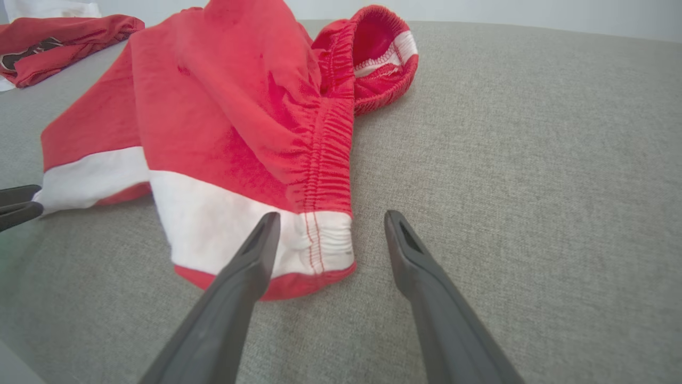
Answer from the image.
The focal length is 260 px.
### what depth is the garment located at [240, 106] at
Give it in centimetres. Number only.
12.1

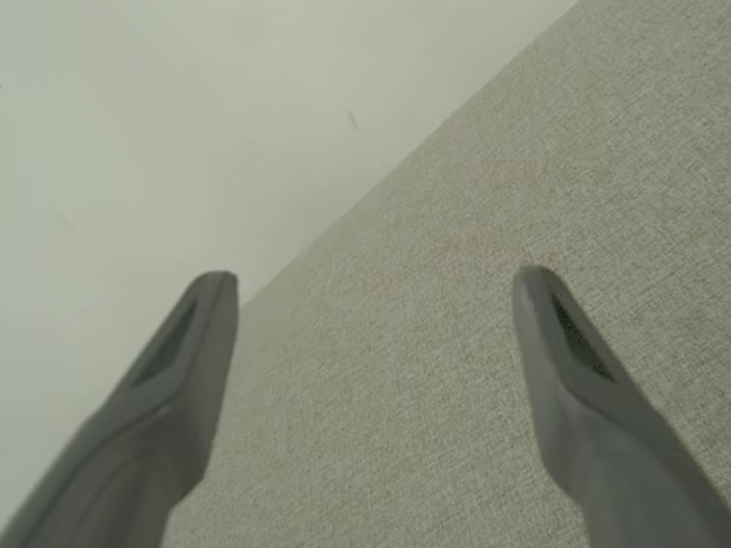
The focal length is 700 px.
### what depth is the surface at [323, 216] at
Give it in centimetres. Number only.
66.2

